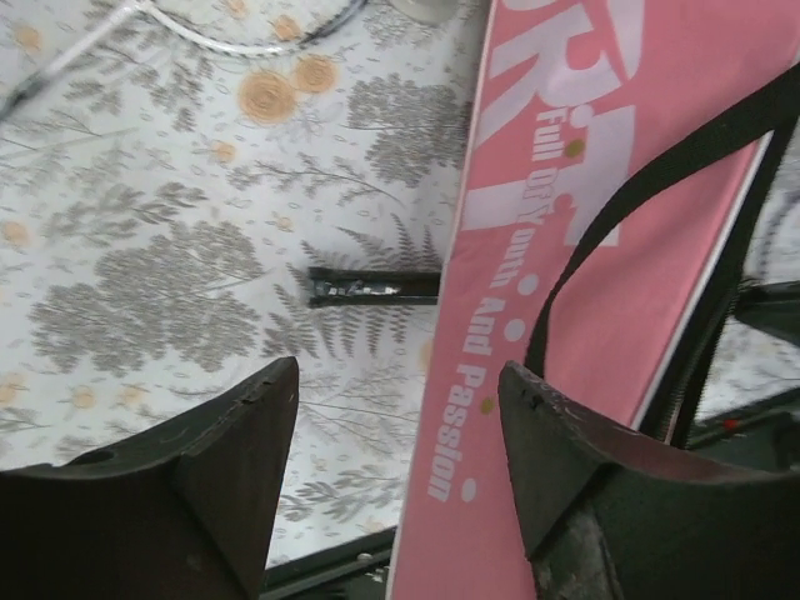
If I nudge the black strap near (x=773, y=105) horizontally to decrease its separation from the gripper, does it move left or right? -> left
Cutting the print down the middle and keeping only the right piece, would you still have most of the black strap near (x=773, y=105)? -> yes
